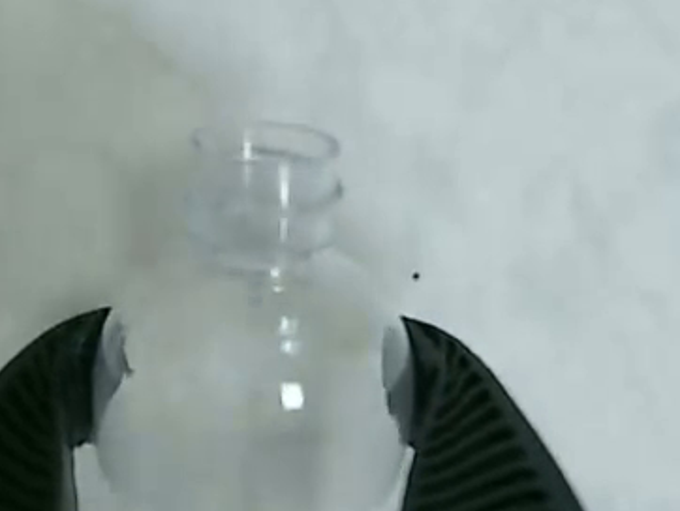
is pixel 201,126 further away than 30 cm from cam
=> nope
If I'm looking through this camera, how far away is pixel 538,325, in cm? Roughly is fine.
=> approximately 15 cm
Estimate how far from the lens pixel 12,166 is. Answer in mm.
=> approximately 128 mm
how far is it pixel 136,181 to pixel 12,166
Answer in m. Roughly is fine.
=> approximately 0.02 m
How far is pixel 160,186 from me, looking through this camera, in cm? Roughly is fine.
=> approximately 13 cm
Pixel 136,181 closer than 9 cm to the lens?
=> nope
